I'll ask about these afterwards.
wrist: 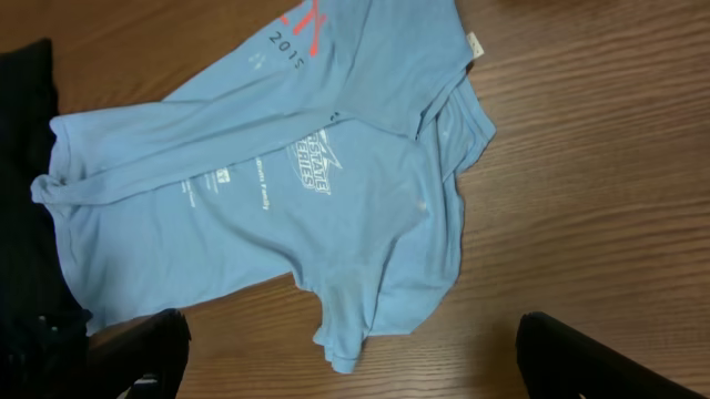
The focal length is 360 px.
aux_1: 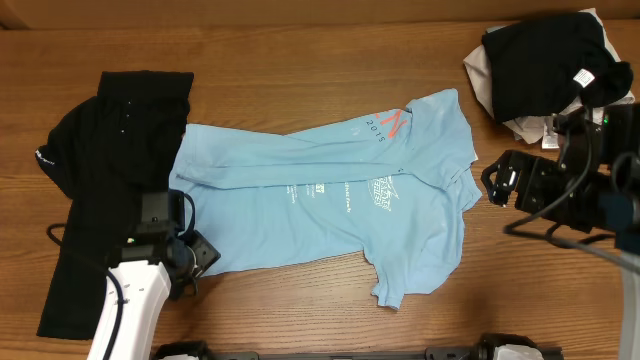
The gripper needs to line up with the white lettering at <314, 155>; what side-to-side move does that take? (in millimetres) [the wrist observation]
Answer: 47 to the left
